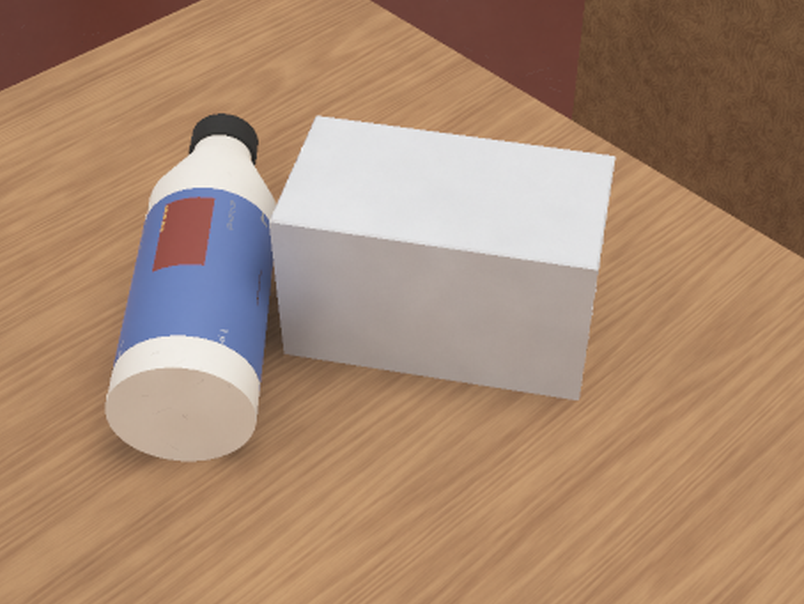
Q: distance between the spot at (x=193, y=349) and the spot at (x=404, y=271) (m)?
about 0.082 metres
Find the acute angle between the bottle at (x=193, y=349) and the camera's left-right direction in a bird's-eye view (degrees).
about 90°
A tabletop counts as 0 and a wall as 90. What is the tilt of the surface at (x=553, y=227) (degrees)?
about 0°
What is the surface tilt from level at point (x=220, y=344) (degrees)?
about 35°
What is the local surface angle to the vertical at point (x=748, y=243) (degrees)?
about 90°
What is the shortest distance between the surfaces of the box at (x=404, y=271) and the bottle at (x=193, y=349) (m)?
about 0.005 metres
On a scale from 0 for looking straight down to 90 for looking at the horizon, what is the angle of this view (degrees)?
about 44°
